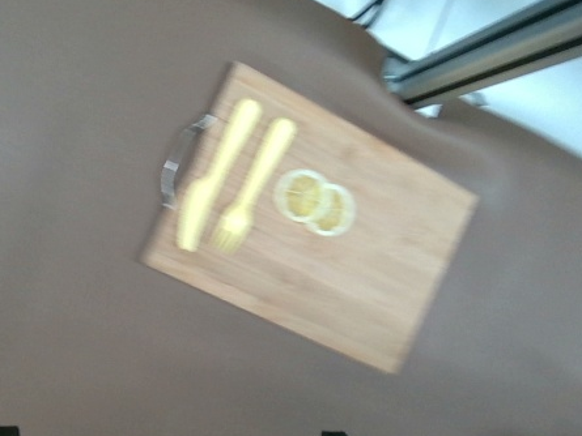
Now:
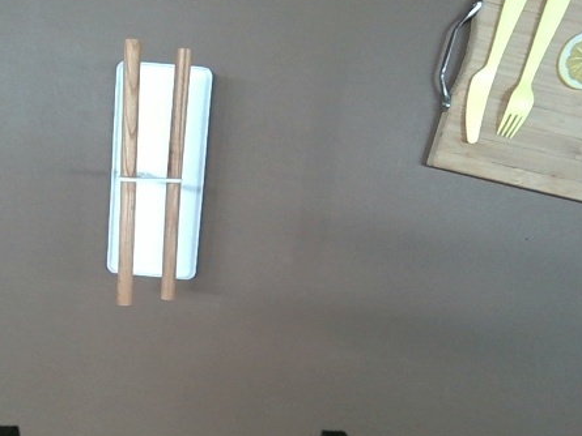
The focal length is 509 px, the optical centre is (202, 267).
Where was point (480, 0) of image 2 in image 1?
[211, 114]
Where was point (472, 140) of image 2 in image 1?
[189, 247]
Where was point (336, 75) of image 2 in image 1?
[59, 149]
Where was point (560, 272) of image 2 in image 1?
[263, 397]
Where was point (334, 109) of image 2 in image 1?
[51, 183]
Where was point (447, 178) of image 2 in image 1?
[161, 280]
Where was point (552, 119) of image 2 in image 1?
[267, 244]
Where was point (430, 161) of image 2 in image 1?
[144, 259]
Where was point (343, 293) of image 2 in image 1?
[31, 384]
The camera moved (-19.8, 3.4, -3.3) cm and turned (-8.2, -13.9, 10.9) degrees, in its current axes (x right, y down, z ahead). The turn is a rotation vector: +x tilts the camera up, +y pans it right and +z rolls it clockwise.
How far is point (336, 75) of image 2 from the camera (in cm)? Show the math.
Match in image 1: (59, 149)
Lens distortion: small
Without the rotation = (59, 149) rotated by (8.2, 13.9, -10.9) degrees = (156, 94)
Disparity in x = 156 - 336 = -180 px
Pixels from centre = 156 - 202 = -46 px
Depth = (focal length * move right - pixels from centre * move ahead) / disparity = (509 * (-19.8) - (-46) * (-3.3)) / (-180) = (-10078.2 - 151.8) / (-180) = -10230 / (-180) = 56.8 cm
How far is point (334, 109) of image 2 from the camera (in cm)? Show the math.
Match in image 1: (51, 183)
Lens distortion: small
Without the rotation = (51, 183) rotated by (8.2, 13.9, -10.9) degrees = (156, 130)
Disparity in x = 156 - 334 = -178 px
Pixels from centre = 156 - 202 = -46 px
Depth = (focal length * move right - pixels from centre * move ahead) / disparity = (509 * (-19.8) - (-46) * (-3.3)) / (-178) = (-10078.2 - 151.8) / (-178) = -10230 / (-178) = 57.5 cm
